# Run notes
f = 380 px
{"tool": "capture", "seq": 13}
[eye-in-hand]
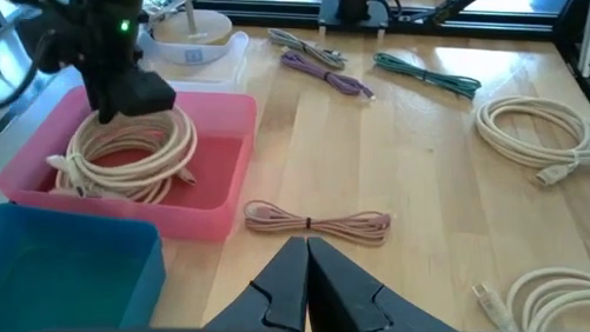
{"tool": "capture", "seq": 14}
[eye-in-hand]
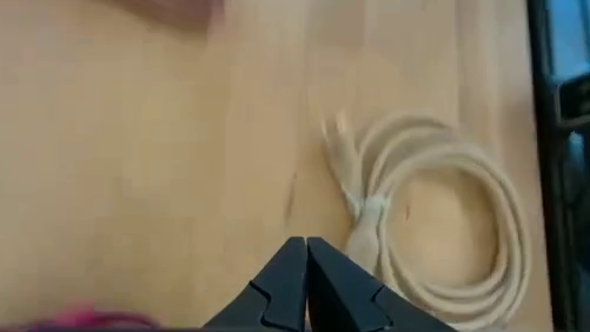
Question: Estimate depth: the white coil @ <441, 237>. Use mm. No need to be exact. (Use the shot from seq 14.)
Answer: About 284 mm.

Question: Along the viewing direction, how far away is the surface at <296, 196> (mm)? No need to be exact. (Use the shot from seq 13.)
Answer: About 459 mm.

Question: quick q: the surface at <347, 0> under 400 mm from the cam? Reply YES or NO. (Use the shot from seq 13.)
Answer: NO.

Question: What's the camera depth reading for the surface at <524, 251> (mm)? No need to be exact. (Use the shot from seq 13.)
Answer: About 414 mm.

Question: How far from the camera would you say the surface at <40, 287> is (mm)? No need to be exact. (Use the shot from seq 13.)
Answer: About 360 mm.

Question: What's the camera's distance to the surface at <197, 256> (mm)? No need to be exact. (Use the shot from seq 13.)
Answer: About 397 mm.

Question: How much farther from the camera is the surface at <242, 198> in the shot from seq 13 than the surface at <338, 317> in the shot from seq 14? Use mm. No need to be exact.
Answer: 384 mm.

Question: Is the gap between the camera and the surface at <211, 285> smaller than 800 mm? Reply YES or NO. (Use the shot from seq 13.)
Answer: YES.

